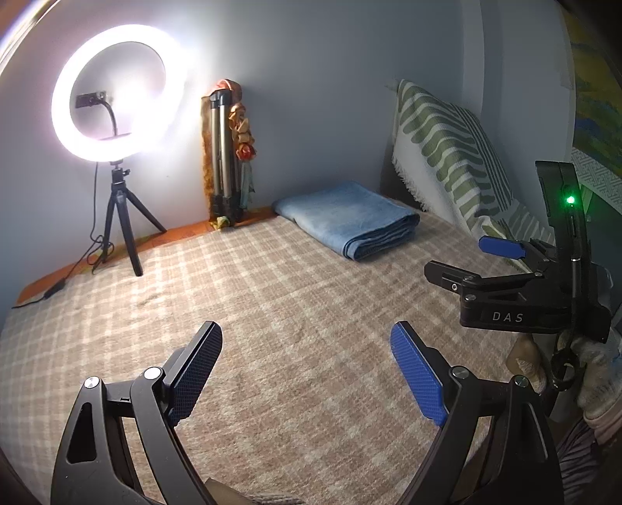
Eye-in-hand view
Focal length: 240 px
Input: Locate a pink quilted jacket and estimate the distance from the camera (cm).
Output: can't see any pink quilted jacket
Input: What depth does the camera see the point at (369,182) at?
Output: about 72.4 cm
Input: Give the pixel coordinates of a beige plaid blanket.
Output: (272,311)
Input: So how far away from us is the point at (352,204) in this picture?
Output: about 52.0 cm
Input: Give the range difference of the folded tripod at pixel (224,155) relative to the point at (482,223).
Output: about -9.0 cm
